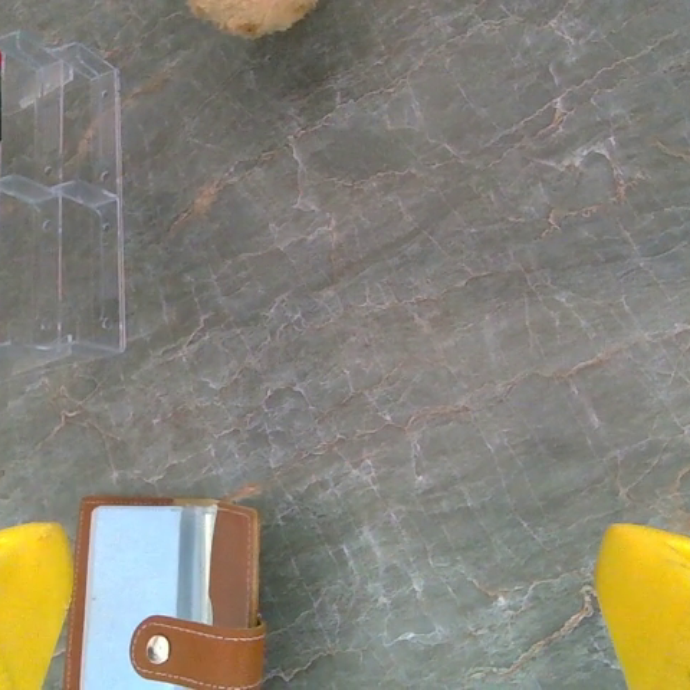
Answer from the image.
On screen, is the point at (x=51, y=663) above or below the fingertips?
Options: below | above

below

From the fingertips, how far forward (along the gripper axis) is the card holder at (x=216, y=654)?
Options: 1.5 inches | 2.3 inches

2.3 inches

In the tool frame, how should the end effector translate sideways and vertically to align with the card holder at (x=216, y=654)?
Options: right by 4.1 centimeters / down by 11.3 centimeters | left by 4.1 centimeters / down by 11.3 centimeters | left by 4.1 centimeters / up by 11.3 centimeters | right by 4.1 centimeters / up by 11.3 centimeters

left by 4.1 centimeters / down by 11.3 centimeters

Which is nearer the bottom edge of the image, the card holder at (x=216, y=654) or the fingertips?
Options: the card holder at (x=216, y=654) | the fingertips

the card holder at (x=216, y=654)

